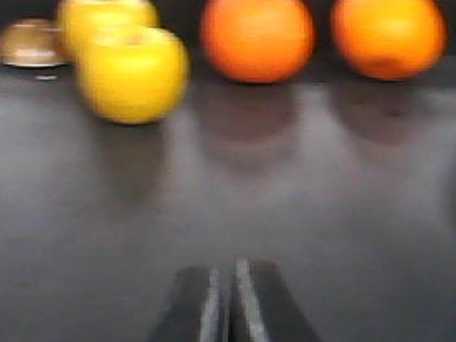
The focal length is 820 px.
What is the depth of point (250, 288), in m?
0.110
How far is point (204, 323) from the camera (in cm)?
9.7
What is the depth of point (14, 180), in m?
0.579
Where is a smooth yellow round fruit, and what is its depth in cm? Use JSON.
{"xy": [134, 70], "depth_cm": 63.8}
